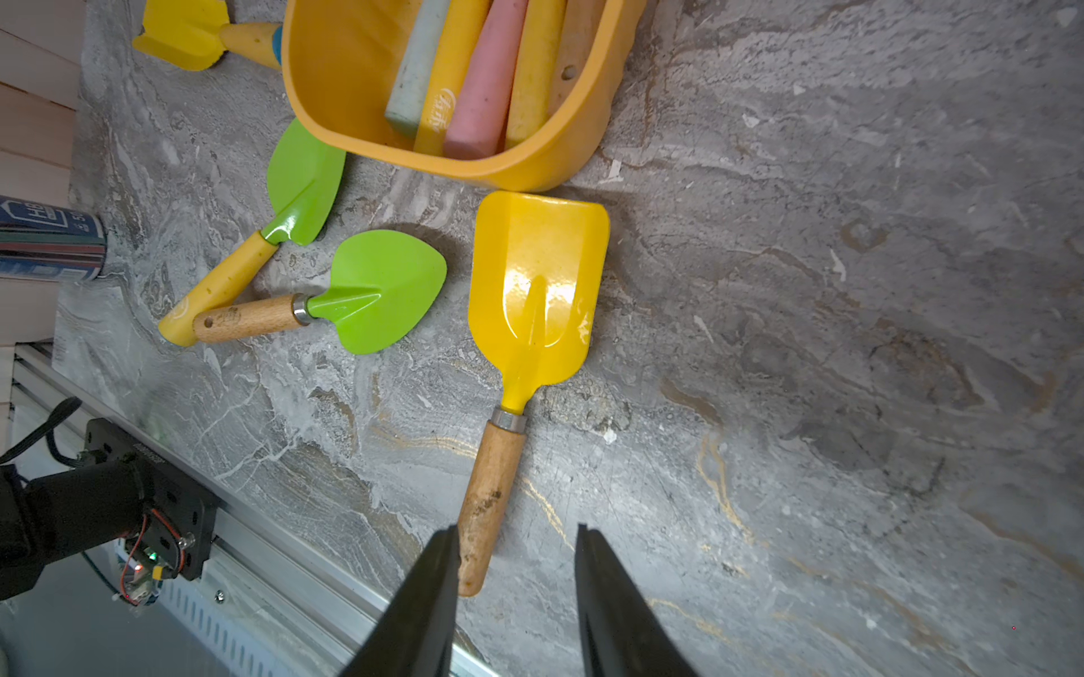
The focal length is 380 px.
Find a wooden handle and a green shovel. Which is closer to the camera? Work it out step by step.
Wooden handle: at (502, 445), depth ≈ 19.1 cm
Green shovel: at (389, 271), depth ≈ 23.7 cm
Comparison: 19.1 < 23.7
Closer to the camera: wooden handle
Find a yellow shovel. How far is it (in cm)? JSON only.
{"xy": [540, 238], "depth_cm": 18.8}
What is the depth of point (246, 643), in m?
0.297
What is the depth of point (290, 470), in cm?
28.1
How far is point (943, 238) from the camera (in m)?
0.144
